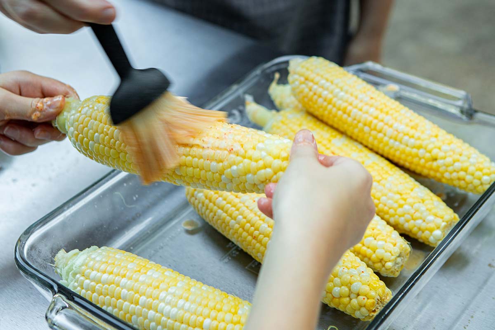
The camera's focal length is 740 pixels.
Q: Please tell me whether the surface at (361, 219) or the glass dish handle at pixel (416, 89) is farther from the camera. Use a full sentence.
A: Out of the surface at (361, 219) and the glass dish handle at pixel (416, 89), the one further from the camera is the glass dish handle at pixel (416, 89).
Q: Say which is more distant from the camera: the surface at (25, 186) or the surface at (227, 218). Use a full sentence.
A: For the surface at (25, 186) versus the surface at (227, 218), the deeper object is the surface at (25, 186).
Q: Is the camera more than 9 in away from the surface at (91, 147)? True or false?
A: True.
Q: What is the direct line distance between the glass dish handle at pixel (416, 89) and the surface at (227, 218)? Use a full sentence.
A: Between the glass dish handle at pixel (416, 89) and the surface at (227, 218), the distance is 8.3 in.
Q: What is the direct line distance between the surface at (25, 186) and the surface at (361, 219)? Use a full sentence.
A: Going straight from the surface at (25, 186) to the surface at (361, 219) covers 12.0 in.
